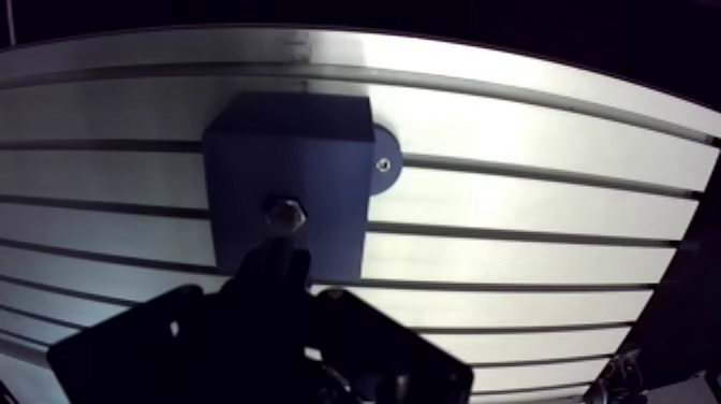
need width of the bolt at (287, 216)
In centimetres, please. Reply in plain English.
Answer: Edge to edge, the bolt at (287, 216) spans 1.7 centimetres.
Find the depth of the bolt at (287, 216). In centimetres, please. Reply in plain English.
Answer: The depth of the bolt at (287, 216) is 18.0 centimetres.
